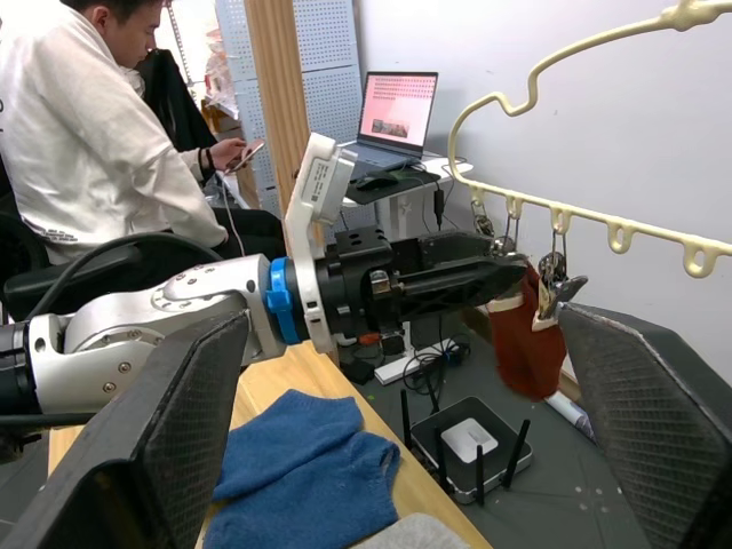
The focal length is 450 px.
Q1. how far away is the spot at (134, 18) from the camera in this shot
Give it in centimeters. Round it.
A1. 96cm

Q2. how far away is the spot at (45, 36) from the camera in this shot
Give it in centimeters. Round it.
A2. 84cm

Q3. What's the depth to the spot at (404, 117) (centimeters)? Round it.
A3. 136cm

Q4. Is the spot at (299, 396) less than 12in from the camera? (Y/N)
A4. N

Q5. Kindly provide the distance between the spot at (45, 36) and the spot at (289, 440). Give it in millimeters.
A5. 908mm

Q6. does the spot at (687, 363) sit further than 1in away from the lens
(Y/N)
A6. Y

